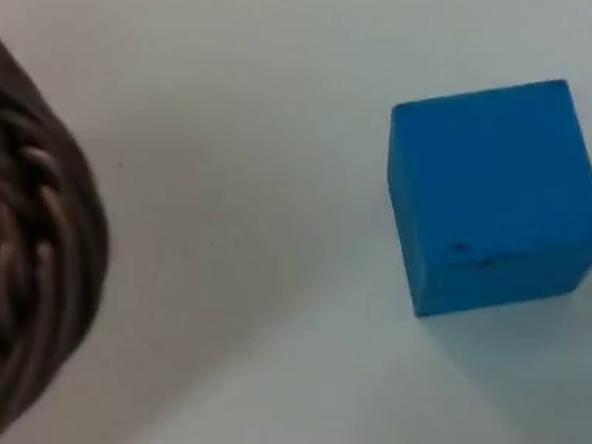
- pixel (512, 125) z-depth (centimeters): 26.0
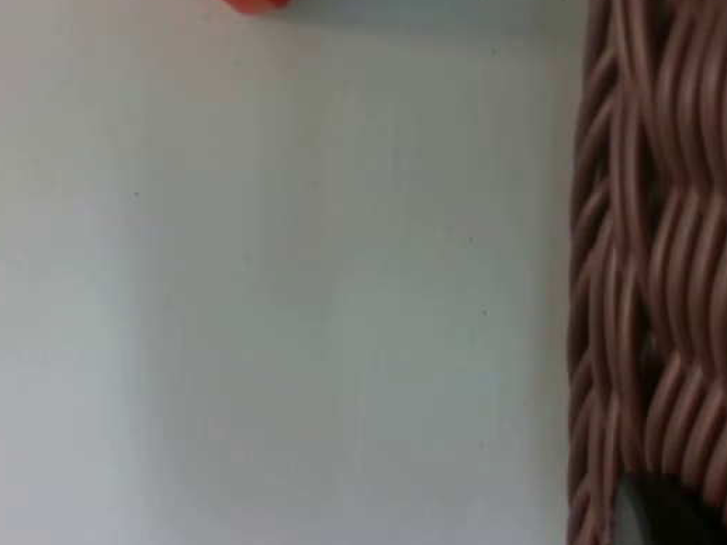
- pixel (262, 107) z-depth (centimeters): 20.7
